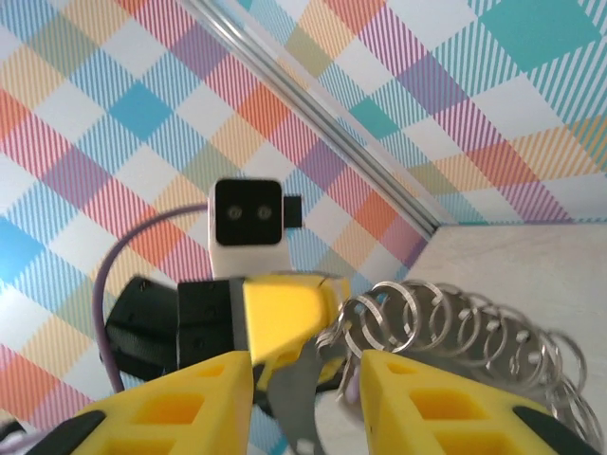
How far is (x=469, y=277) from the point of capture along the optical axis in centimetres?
66.8

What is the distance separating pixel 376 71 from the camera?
24.02 inches

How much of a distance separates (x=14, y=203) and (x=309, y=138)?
1.907ft

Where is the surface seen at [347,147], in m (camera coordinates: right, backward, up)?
(0.109, -0.835, 0.182)

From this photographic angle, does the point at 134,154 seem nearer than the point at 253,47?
Yes

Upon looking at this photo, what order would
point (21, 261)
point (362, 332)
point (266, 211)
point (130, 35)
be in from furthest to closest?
point (130, 35) > point (21, 261) > point (266, 211) > point (362, 332)

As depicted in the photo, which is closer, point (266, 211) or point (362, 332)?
point (362, 332)

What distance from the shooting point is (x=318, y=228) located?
836 mm

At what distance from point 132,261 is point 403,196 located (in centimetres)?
60.6

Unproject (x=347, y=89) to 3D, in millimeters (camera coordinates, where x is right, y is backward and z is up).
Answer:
(92, -702, 263)

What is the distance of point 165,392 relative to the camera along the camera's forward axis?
71mm

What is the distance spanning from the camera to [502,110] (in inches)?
20.08

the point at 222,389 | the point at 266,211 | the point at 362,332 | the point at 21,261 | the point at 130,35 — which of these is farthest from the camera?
the point at 130,35

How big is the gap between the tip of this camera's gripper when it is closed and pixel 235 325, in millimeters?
91

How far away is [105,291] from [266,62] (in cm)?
56.1

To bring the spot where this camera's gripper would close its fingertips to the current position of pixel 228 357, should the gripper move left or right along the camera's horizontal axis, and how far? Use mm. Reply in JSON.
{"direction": "left", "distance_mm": 18}

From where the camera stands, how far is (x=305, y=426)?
0.443 ft

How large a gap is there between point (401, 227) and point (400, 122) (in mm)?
302

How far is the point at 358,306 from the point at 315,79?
676 millimetres

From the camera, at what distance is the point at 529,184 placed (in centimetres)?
58.9

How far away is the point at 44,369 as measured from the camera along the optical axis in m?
0.672

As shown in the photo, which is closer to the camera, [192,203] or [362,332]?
[362,332]

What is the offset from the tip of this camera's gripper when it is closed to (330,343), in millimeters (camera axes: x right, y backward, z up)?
(11, -50, -9)

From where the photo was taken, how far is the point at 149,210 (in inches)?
28.74

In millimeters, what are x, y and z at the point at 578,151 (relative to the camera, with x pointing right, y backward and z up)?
(365, -483, 102)

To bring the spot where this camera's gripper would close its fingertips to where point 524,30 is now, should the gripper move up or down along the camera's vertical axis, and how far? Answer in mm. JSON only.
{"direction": "up", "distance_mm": 253}

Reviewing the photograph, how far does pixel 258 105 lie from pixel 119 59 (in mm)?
280
